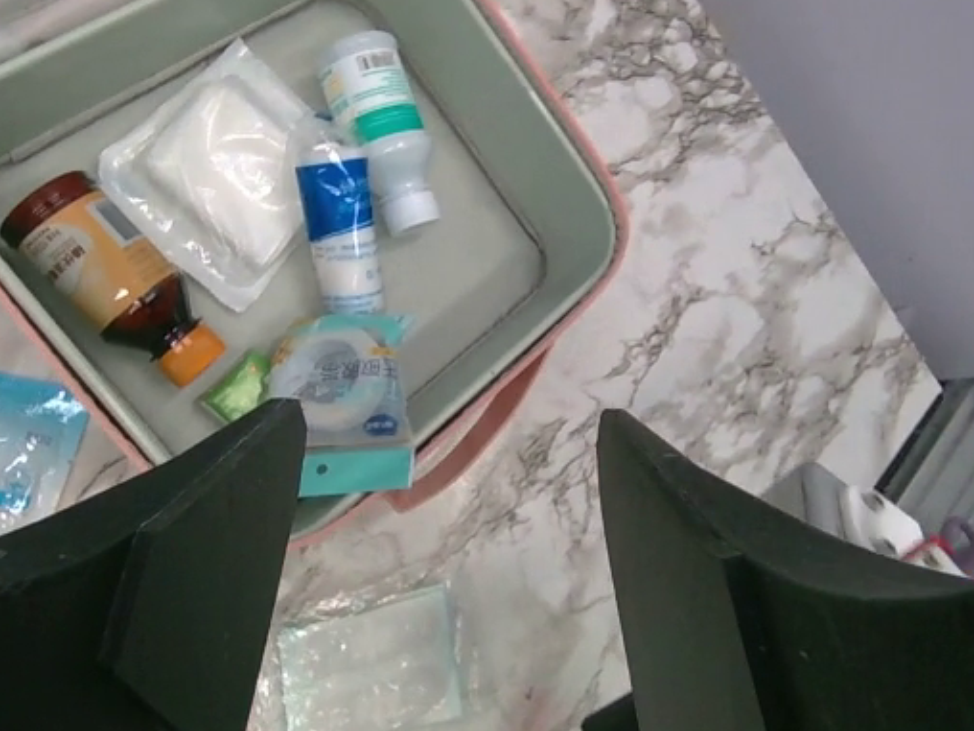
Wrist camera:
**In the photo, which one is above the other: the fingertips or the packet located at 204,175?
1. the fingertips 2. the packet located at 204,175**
2

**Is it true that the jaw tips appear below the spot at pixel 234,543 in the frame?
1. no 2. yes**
1

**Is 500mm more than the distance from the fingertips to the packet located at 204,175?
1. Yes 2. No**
1

